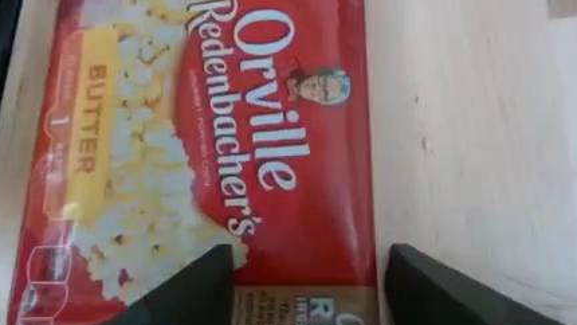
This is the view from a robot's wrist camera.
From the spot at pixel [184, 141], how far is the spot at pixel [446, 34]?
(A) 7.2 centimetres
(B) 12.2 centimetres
(A) 7.2 centimetres

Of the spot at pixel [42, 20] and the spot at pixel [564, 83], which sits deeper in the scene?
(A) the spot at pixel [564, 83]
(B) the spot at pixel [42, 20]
(B) the spot at pixel [42, 20]

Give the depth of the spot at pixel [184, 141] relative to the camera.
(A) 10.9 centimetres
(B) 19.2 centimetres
(A) 10.9 centimetres

